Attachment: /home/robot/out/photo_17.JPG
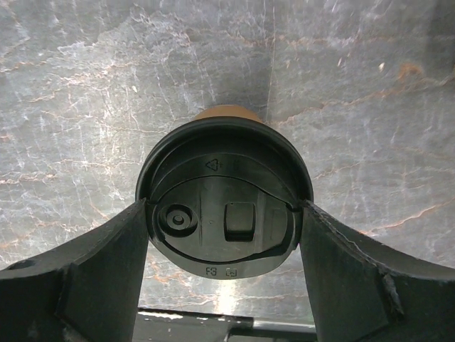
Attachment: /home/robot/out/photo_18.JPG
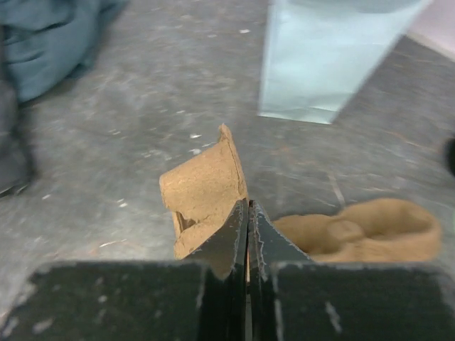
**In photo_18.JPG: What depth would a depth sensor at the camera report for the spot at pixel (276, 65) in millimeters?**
Roughly 342 millimeters.

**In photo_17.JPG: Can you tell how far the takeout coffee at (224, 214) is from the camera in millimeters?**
Maybe 144 millimeters.

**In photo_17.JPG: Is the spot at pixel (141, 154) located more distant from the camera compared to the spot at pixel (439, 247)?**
no

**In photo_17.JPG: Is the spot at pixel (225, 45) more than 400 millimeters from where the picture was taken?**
no

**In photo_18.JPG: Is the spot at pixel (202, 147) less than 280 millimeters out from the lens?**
no

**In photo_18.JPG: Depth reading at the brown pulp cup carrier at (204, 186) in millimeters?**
It's about 157 millimeters away.

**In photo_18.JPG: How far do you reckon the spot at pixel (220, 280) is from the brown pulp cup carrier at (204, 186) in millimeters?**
Close to 117 millimeters.

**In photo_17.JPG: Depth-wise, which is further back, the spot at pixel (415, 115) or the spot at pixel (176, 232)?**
My answer is the spot at pixel (415, 115).

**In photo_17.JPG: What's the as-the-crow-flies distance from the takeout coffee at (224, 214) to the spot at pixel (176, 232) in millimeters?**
The distance is about 25 millimeters.

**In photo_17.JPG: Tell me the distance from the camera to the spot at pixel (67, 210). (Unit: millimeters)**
Estimated at 276 millimeters.

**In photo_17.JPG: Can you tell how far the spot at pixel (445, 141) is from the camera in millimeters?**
259 millimeters from the camera.

